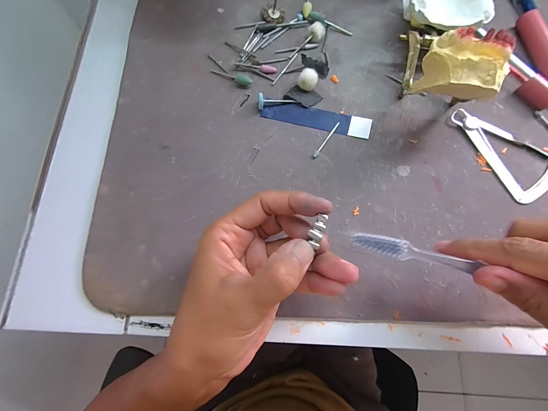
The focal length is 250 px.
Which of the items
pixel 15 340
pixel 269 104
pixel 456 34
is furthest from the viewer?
pixel 15 340

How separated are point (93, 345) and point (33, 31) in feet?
1.92

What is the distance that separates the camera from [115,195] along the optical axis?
0.722ft

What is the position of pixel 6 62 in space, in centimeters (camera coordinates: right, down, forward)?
(-41.4, -22.1, 38.3)

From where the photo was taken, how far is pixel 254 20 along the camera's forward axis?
0.871ft

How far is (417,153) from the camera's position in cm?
22.4

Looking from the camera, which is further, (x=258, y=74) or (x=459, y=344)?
(x=258, y=74)

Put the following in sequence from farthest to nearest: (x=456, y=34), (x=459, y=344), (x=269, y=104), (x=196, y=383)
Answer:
(x=269, y=104)
(x=459, y=344)
(x=456, y=34)
(x=196, y=383)

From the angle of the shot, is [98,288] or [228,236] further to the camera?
[98,288]

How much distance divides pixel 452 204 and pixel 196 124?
241mm

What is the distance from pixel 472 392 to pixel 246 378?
2.982 ft

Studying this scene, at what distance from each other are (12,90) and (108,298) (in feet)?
1.41

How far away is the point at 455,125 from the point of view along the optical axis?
22.9 centimetres

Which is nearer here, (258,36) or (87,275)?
(87,275)

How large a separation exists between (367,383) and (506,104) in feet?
1.39

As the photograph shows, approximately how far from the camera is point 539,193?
0.692ft

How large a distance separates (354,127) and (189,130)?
156mm

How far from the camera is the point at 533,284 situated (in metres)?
0.13

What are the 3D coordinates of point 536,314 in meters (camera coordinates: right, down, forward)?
(0.136, 0.056, 0.128)

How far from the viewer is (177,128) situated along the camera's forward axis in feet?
0.78

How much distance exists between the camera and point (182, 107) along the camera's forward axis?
0.24 metres

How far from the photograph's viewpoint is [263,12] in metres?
0.26

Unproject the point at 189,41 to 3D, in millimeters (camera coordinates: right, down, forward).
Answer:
(-90, -176, 265)
